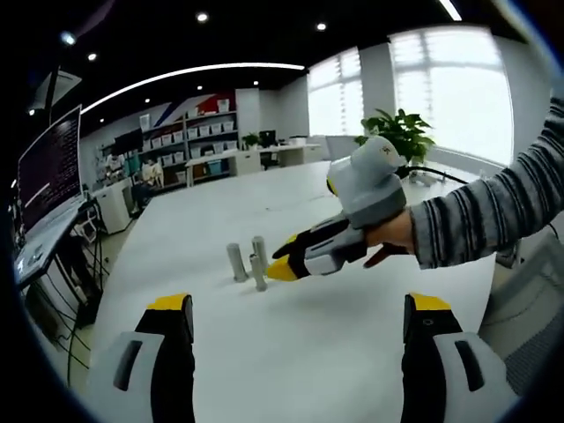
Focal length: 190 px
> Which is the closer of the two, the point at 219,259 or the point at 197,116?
point at 219,259
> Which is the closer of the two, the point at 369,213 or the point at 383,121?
point at 369,213
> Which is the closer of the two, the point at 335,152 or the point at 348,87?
point at 335,152
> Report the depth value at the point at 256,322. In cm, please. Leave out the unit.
22
